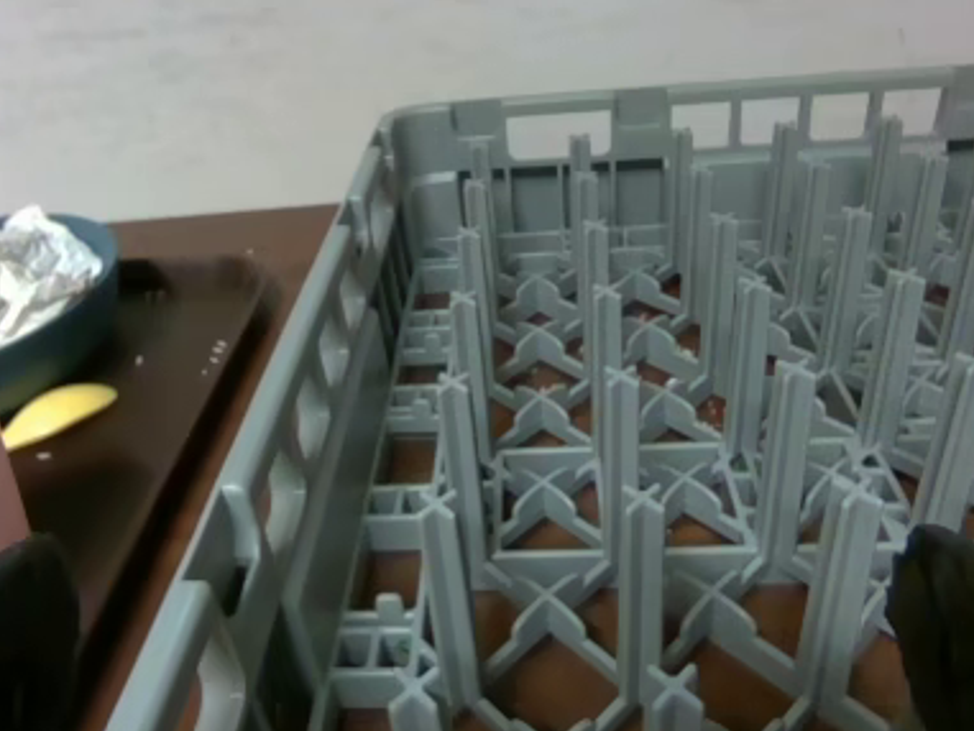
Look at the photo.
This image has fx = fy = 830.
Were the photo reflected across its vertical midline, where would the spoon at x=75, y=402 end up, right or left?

right

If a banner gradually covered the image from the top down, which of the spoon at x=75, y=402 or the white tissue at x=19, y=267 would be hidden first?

the white tissue

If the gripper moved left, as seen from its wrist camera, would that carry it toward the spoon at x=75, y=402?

yes

